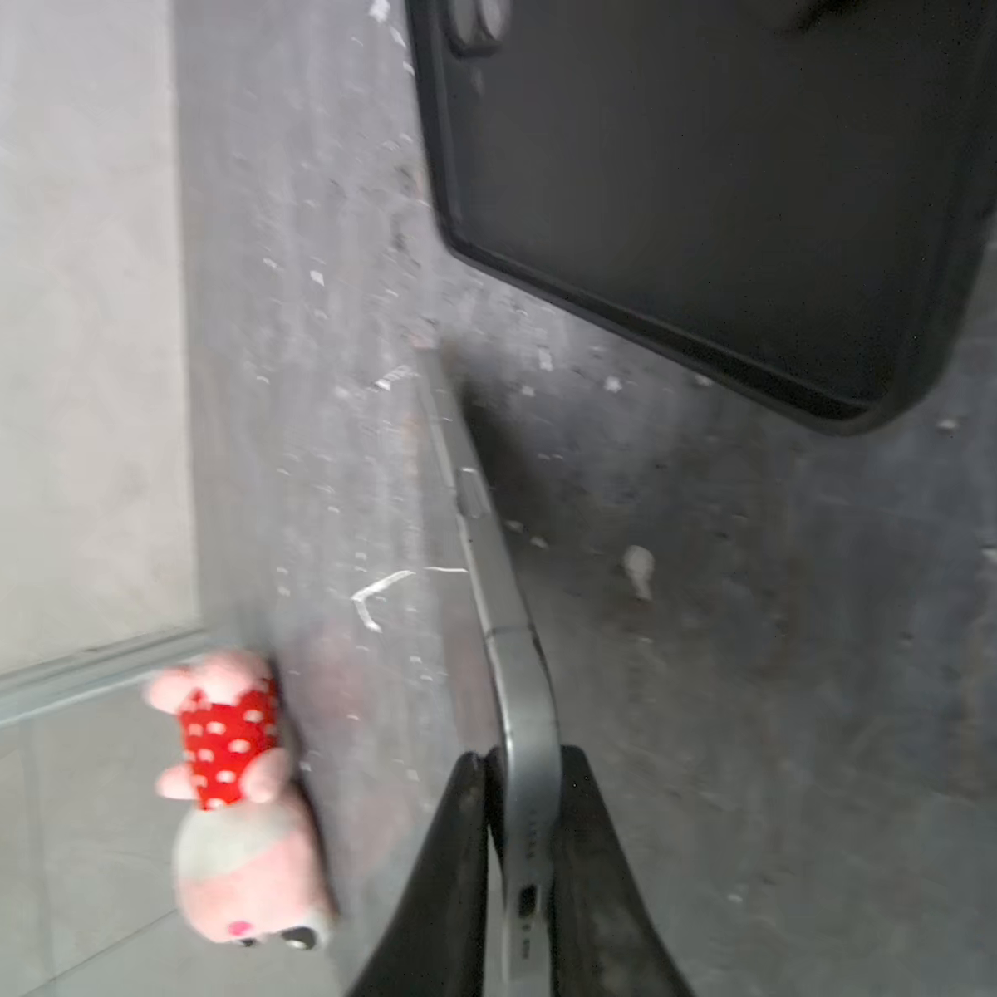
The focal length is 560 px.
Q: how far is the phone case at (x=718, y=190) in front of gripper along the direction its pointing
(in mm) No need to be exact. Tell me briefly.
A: 69 millimeters forward.
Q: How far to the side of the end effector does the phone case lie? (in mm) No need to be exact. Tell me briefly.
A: Roughly 42 millimeters to the right for the phone case.
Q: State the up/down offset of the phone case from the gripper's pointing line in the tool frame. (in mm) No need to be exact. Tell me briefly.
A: Offset is 85 millimeters up.
